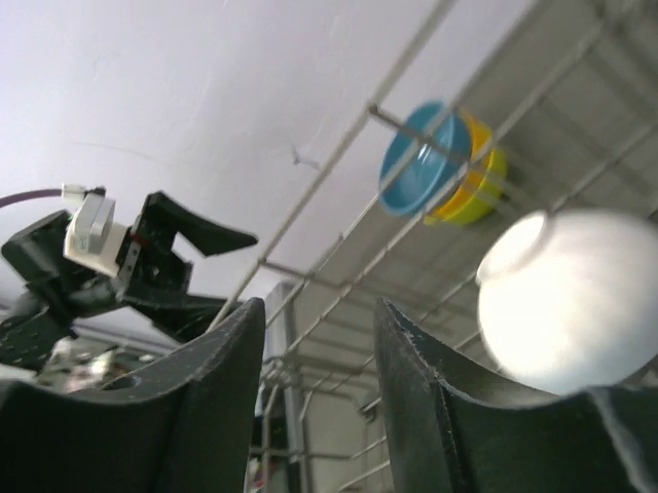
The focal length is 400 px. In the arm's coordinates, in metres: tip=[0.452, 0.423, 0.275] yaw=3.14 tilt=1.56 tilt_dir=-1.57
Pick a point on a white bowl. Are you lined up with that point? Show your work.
White bowl: at (568, 303)
Going straight down, the gripper lands at: (620, 422)
Offset right in the picture ≈ 0.040 m (measured parallel to the ground, though from here the point appears left of the landing spot)
Offset up in the picture ≈ 0.026 m
Picture right, in the arm's axes = (cos(yaw), sin(yaw)) = (cos(3.14), sin(3.14)) = (-1.000, 0.002)
Picture up, in the arm's axes = (-sin(yaw), cos(yaw)) = (-0.002, -1.000)
Move = offset right · picture right + offset up · picture up = 0.040 · (-1.000, 0.002) + 0.026 · (-0.002, -1.000) = (-0.040, -0.026) m
Target = tip + move = (0.452, 0.423) + (-0.040, -0.026) = (0.412, 0.397) m
Length of the move = √((-0.040)² + (-0.026)²) = 0.048 m
Lined up (within 0.02 m)? 0.048 ≥ 0.02, so no
